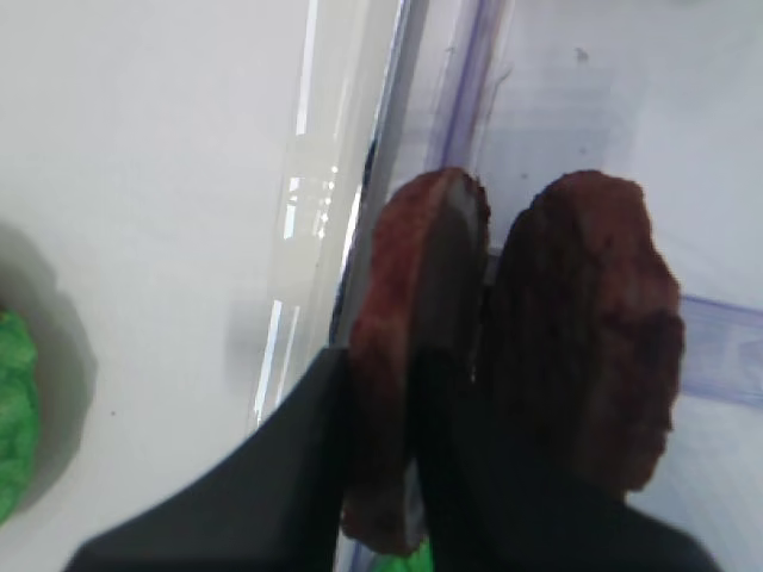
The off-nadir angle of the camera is 12°.
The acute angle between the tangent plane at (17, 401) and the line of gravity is 81°.
